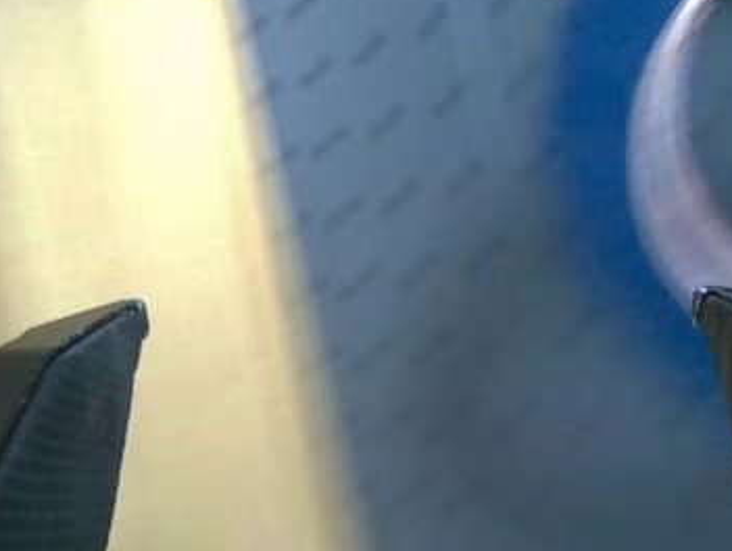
| point (409,401) depth from viewpoint | 28 cm |
| point (397,253) depth estimate | 28 cm |
| point (101,376) camera range | 9 cm |
| point (378,182) camera range | 28 cm |
| direct distance point (353,299)–point (378,182) | 4 cm |
| range to point (353,299) | 29 cm |
| point (109,130) observed depth | 27 cm |
| point (315,389) depth | 30 cm |
